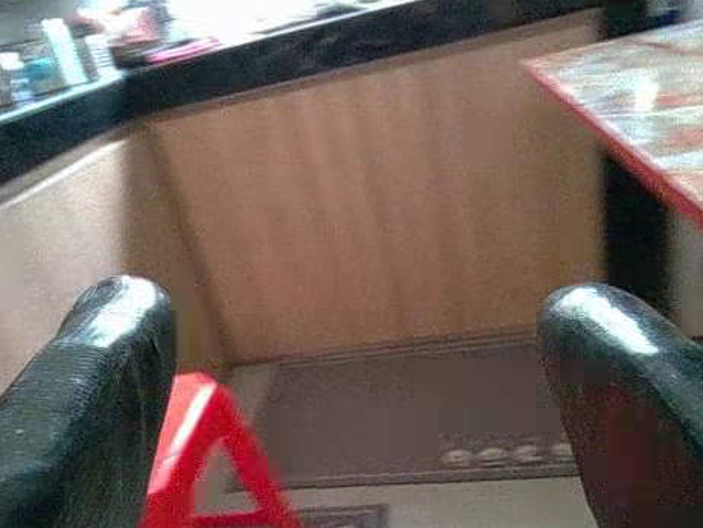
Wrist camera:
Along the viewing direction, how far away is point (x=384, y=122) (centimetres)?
Looks like 116.3 cm.
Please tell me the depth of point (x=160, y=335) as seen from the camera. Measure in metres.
Close to 0.090 m.
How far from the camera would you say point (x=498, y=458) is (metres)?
Point (x=498, y=458) sits about 1.109 m away.
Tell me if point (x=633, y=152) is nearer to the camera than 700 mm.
yes
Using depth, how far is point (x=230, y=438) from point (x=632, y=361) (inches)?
Close to 29.0 in.
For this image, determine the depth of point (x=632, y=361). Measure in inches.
Maybe 3.1 in.
